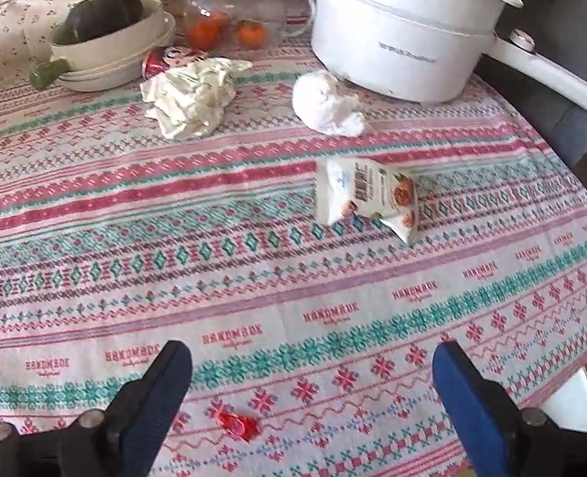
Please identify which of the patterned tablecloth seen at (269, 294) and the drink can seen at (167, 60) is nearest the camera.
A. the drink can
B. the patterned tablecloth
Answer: B
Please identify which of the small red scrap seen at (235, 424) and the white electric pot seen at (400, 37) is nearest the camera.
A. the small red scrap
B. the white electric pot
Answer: A
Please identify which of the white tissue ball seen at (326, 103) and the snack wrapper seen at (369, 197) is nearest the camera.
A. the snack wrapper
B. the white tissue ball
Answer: A
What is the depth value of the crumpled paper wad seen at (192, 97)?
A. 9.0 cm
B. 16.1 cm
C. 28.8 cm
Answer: C
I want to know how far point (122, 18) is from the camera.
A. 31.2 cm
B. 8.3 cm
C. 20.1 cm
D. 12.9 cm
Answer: A
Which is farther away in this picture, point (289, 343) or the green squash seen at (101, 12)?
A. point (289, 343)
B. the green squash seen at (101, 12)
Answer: B
